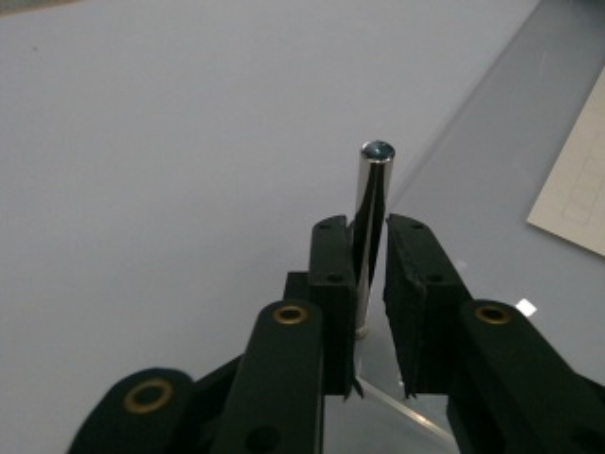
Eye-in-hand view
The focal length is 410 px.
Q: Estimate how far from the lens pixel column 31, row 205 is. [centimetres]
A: 16.7 centimetres, roughly.
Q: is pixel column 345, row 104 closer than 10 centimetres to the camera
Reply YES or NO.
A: NO.
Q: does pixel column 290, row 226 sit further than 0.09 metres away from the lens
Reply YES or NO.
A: YES.
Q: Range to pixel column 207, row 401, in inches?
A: 2.5 inches from the camera.
